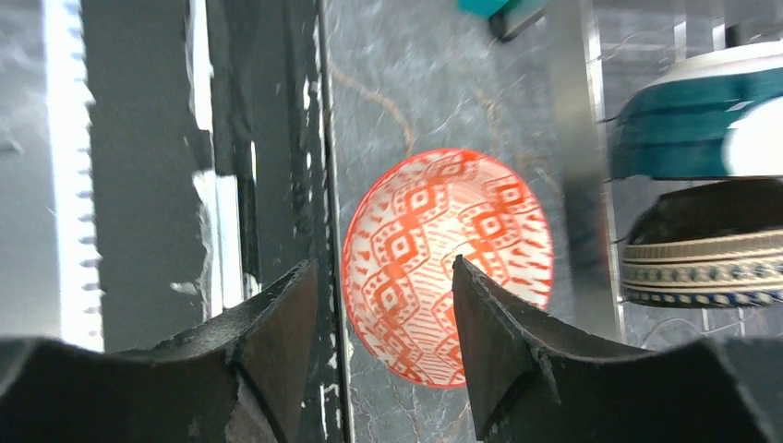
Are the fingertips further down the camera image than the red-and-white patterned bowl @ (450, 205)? Yes
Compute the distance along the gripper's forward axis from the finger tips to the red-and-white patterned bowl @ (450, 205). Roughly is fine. Approx. 69 millimeters
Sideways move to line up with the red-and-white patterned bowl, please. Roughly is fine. Right: 36 millimeters
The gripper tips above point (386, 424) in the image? Yes
